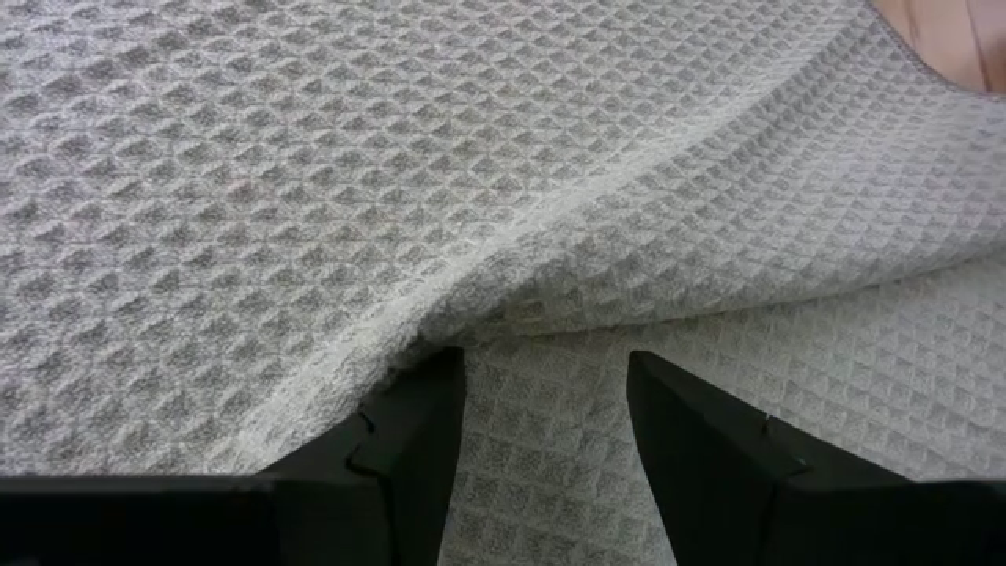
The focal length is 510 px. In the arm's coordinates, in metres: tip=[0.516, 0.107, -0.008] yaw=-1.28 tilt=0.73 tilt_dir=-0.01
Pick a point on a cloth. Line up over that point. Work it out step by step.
Cloth: pixel (330, 186)
Going straight down, the gripper lands at: (542, 382)
Error right in the image ≈ -0.051 m
Error up in the image ≈ 0.040 m
Image right, in the arm's axes = (cos(yaw), sin(yaw)) = (cos(-1.28), sin(-1.28)) = (0.287, -0.958)
Image up, in the arm's axes = (-sin(yaw), cos(yaw)) = (0.958, 0.287)
Move = error right × image right + error up × image up = -0.051 × (0.287, -0.958) + 0.040 × (0.958, 0.287) = (0.024, 0.060) m
Goal = tip + move = (0.516, 0.107) + (0.024, 0.060) = (0.540, 0.167) m
Distance to move = √(0.024² + 0.060²) = 0.065 m
Already lined up (within 0.02 m)? 0.065 ≥ 0.02, so no
